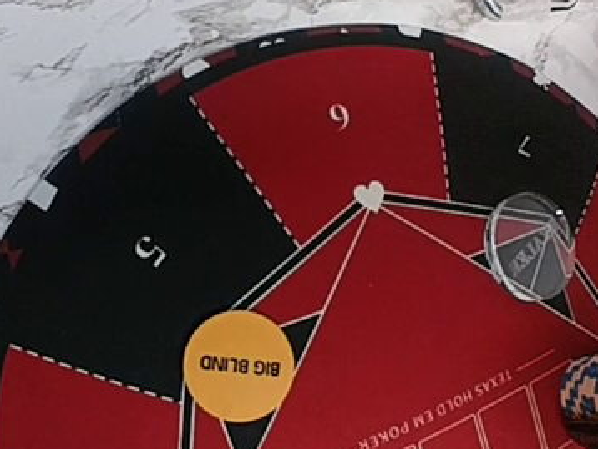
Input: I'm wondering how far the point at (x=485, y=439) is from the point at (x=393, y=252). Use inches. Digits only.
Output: 4.3
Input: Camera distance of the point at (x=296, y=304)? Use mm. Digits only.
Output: 255
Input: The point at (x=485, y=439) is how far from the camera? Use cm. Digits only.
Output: 26.8
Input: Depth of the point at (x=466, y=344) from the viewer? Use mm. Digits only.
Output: 276
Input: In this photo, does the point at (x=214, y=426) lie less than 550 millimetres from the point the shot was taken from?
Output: Yes.
